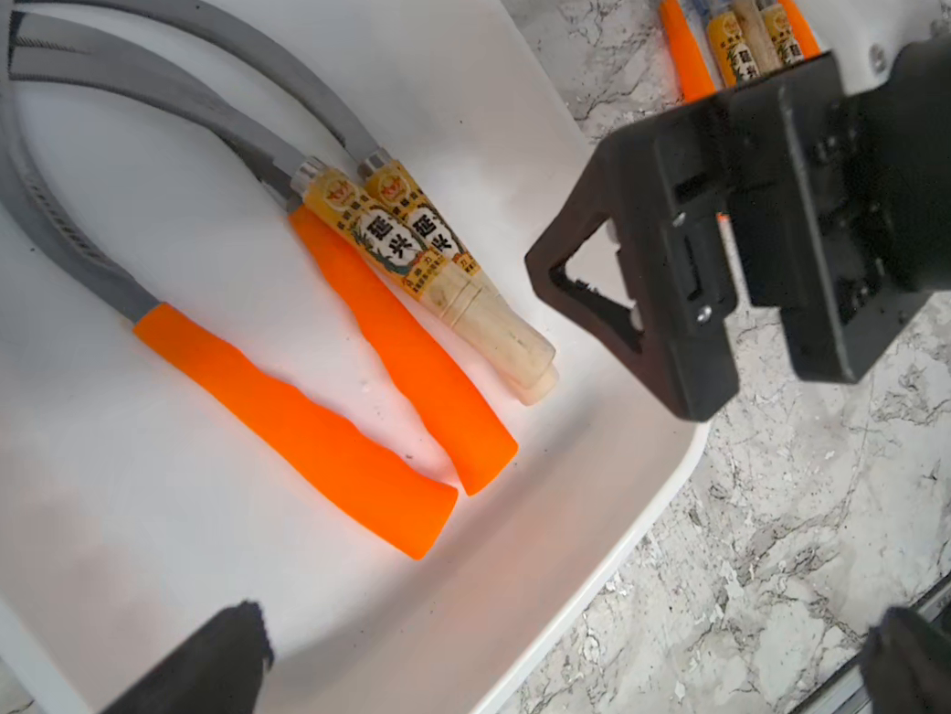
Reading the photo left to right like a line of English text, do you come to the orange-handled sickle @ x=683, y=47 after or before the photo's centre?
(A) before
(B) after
(B) after
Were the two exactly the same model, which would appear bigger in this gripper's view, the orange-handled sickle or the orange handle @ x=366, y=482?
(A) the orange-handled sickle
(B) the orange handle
(B) the orange handle
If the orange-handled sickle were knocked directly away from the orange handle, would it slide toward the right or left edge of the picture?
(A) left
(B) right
(B) right
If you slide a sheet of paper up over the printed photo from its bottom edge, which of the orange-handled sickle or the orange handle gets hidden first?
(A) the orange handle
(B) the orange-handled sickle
(A) the orange handle
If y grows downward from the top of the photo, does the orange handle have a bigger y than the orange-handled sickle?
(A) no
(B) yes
(B) yes
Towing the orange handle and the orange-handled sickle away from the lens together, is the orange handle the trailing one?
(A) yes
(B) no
(A) yes
